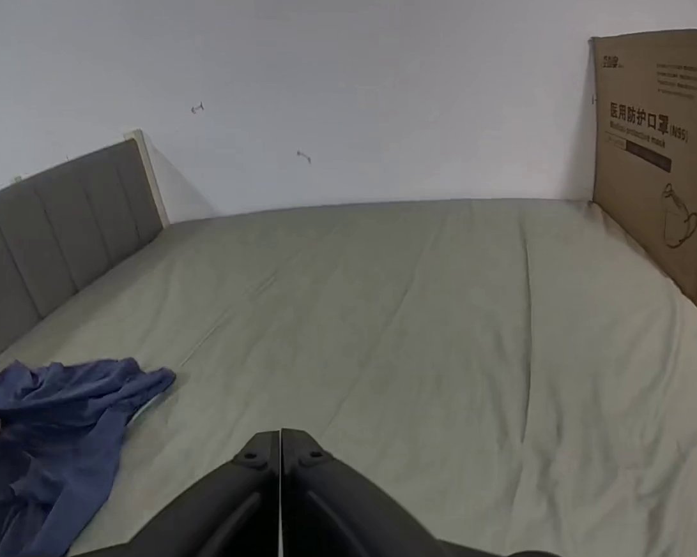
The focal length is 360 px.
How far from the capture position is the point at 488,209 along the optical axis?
3.170 ft

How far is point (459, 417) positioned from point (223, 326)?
0.41 m

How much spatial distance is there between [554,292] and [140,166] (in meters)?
1.27

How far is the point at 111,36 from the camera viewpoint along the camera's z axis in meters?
0.92

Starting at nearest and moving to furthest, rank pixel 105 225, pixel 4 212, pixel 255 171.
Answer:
pixel 4 212 → pixel 105 225 → pixel 255 171

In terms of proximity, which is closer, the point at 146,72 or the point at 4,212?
the point at 4,212

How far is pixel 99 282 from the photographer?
848mm

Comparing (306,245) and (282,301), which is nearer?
(282,301)

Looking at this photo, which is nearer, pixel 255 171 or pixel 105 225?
pixel 105 225

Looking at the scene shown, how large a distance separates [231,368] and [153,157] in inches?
40.53

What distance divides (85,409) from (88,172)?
2.601ft

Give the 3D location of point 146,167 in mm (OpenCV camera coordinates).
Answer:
(-719, -416, 1137)

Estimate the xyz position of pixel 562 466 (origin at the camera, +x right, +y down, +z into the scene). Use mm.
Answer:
(238, 192, 316)

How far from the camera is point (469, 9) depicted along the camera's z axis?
802 mm

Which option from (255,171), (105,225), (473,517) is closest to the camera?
(473,517)

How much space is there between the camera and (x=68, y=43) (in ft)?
3.06

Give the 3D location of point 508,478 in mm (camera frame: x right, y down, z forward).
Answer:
(172, 199, 317)

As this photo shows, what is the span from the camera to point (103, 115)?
1086 mm

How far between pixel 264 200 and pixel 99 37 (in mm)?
916

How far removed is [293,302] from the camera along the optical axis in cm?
64.5

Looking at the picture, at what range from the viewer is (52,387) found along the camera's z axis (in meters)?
0.43

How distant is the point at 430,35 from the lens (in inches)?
33.86

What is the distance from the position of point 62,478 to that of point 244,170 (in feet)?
3.41
